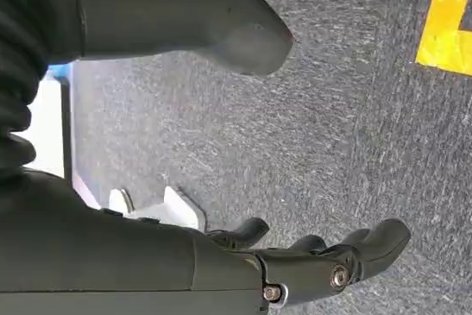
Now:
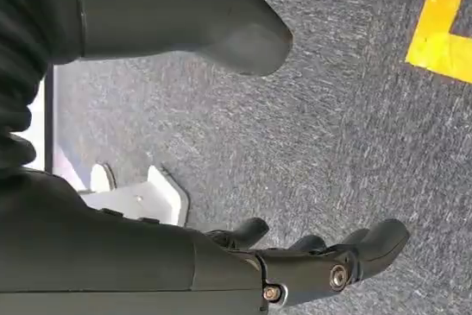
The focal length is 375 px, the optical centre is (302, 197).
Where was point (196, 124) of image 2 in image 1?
[209, 143]
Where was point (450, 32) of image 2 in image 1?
[460, 28]
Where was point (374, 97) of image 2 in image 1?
[386, 100]
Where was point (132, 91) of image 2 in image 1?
[145, 116]
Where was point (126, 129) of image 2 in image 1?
[141, 153]
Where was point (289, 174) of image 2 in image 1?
[304, 185]
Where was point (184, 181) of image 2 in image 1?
[200, 200]
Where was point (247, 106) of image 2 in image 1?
[258, 120]
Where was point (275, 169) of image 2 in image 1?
[290, 181]
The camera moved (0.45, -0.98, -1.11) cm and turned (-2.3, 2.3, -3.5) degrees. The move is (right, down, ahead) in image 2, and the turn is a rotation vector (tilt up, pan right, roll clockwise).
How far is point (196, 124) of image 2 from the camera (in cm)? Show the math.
Match in image 1: (209, 143)
Lens distortion: small
Without the rotation = (209, 143) rotated by (2.3, -2.3, 3.5) degrees = (196, 121)
Parallax in y = 121 - 124 = -3 px, too small to triangulate
Estimated depth: about 123.9 cm
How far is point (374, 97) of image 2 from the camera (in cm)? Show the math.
Match in image 1: (386, 100)
Lens distortion: small
Without the rotation = (386, 100) rotated by (2.3, -2.3, 3.5) degrees = (377, 90)
Parallax in y = 90 - 97 = -7 px, too small to triangulate
Estimated depth: about 73.6 cm
